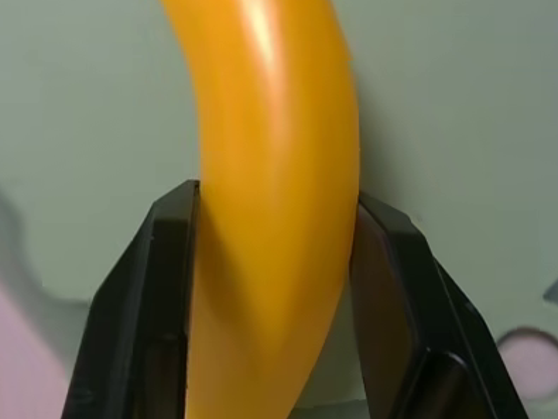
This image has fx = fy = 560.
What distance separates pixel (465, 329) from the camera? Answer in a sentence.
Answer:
From the viewpoint of this photo, pixel (465, 329) is 9.1 cm away.
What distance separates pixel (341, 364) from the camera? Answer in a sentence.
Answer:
From the viewpoint of this photo, pixel (341, 364) is 17.6 cm away.
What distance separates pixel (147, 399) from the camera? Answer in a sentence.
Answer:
From the viewpoint of this photo, pixel (147, 399) is 7.9 cm away.
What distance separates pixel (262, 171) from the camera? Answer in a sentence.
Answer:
From the viewpoint of this photo, pixel (262, 171) is 10.9 cm away.
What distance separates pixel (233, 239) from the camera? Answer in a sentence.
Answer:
From the viewpoint of this photo, pixel (233, 239) is 11.4 cm away.
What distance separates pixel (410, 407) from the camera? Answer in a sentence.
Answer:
From the viewpoint of this photo, pixel (410, 407) is 9.2 cm away.
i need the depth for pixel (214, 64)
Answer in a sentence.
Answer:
From the lens, pixel (214, 64) is about 11.2 cm away.
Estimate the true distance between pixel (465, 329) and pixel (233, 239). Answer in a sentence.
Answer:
The segment joining pixel (465, 329) and pixel (233, 239) has a length of 4.6 cm.
